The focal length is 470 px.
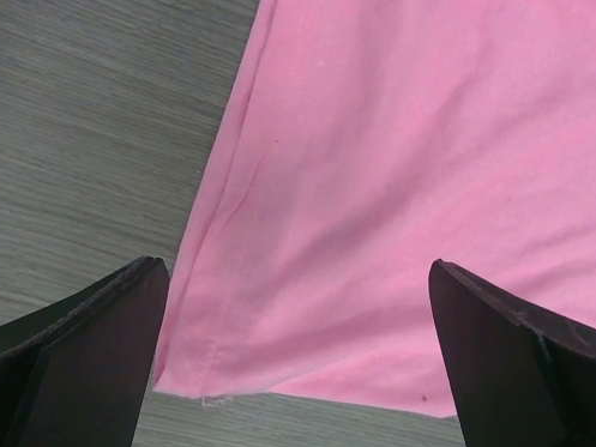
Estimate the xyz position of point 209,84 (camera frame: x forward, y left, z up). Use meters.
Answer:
(0.218, 0.041, 0.065)

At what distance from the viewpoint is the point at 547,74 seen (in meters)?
0.243

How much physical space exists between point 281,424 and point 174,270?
9.5 cm

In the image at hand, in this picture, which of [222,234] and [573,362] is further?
[222,234]

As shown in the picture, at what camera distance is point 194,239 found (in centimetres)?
22.3

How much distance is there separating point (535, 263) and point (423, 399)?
0.095 meters

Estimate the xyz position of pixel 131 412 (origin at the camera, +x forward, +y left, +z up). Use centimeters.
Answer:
(12.1, 4.2, -4.8)

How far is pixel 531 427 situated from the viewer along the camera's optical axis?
8.4 cm

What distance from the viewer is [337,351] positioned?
238 mm

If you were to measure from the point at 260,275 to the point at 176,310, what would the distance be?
0.043 metres

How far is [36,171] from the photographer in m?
0.210

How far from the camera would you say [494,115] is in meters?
0.240

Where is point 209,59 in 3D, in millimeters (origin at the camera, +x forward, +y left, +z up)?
(217, 41, 76)

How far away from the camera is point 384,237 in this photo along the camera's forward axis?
23.7cm

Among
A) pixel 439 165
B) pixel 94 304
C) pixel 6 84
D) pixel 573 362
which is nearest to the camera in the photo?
pixel 573 362

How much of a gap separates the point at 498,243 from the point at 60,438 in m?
0.221

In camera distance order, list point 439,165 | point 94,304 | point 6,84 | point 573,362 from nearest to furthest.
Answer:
point 573,362 < point 94,304 < point 6,84 < point 439,165

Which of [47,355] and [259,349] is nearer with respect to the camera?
[47,355]

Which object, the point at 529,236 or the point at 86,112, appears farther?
the point at 529,236

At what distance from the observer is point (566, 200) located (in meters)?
0.251

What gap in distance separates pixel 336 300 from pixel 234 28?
13.9 centimetres

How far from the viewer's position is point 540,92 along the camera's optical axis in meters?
0.243

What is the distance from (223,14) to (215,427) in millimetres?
198
